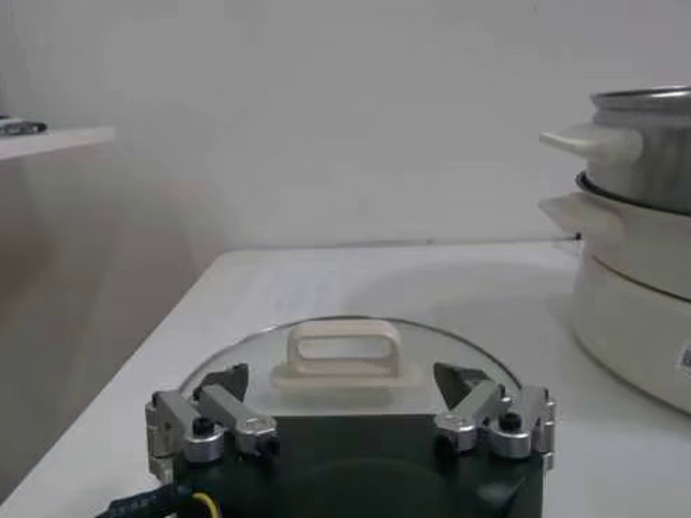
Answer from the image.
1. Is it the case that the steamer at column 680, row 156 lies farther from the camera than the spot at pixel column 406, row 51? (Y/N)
N
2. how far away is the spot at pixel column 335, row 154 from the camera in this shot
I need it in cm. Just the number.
72.2
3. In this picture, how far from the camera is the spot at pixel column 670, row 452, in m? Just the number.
0.316
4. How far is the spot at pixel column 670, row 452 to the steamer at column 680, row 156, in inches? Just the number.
7.6
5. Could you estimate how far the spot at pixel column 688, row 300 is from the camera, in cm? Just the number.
32.7
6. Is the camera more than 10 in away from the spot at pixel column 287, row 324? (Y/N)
Y
